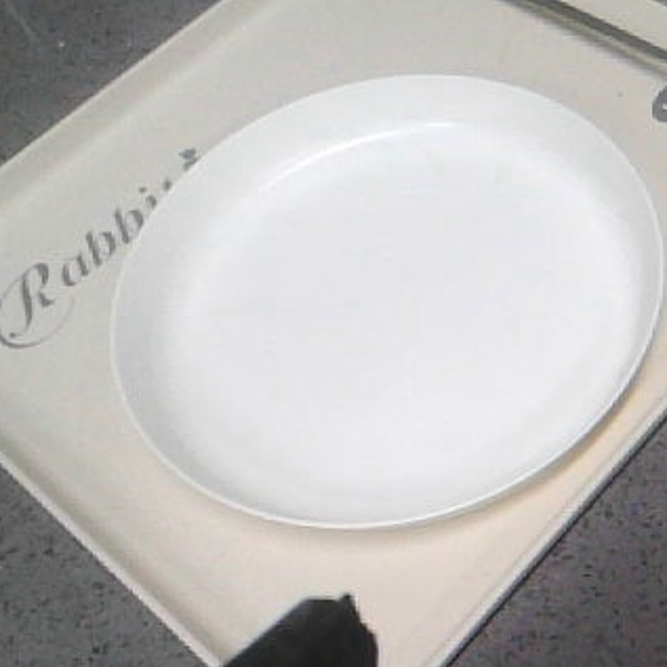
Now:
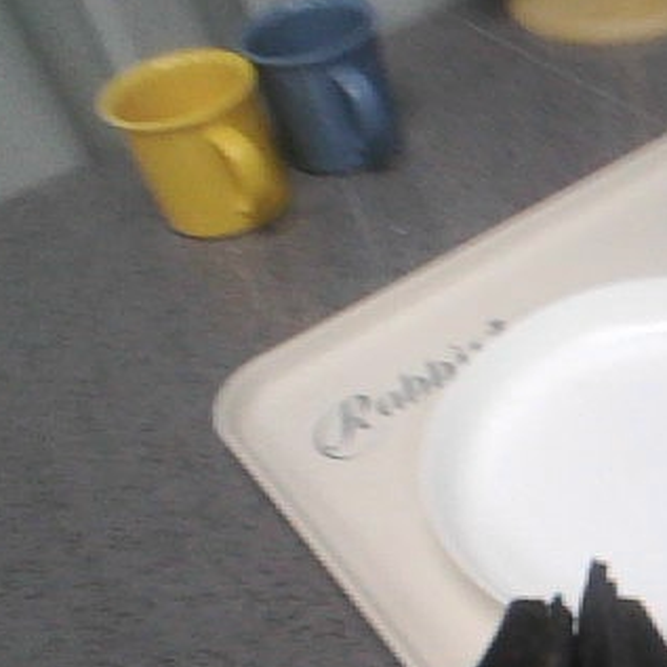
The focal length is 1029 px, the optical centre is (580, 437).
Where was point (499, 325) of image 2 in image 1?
[190, 155]
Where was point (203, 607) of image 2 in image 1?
out of view
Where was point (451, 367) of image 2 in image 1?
[140, 215]
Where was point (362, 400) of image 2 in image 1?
[43, 271]
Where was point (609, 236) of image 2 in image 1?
[304, 28]
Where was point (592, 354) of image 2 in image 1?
[295, 181]
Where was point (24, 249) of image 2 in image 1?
out of view
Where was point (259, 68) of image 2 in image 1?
out of view
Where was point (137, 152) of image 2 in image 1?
out of view
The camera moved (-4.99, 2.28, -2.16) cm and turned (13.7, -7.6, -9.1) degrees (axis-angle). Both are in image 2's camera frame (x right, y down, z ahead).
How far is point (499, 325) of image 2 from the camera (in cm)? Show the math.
Match in image 1: (190, 155)
Lens distortion: small
With the camera's turn undone = (190, 155) rotated by (-13.7, 7.6, 9.1) degrees = (378, 370)
Disparity in x = 378 - 499 = -121 px
Pixels from centre = 378 - 580 = -202 px
Depth = (focal length × move right - pixels from centre × move ahead) / disparity = (1029 × (-4.99) - (-202) × (-2.16)) / (-121) = (-5134.71 - 436.32) / (-121) = -5571.03 / (-121) = 46.0 cm
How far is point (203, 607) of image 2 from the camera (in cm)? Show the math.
Match in image 1: out of view, so can't triangulate
Estimated depth ≈ 37.1 cm
